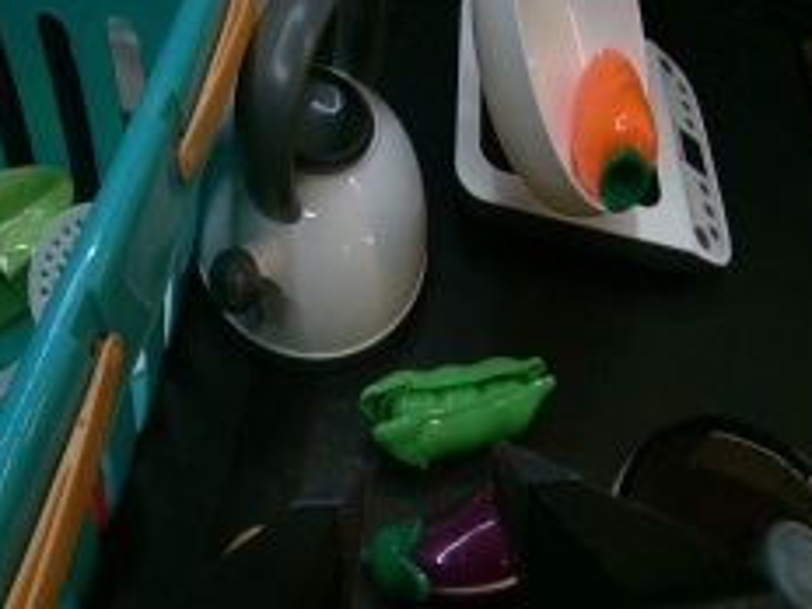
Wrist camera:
Let me know the depth of the purple toy eggplant. No need to be exact. -> Roughly 225 millimeters.
Depth to the basket, please. No need to be exact. -> Roughly 232 millimeters.
What would a ruler say the green pea pod at (418,418) is, lengthwise? No need to be exact. -> Roughly 88 millimeters.
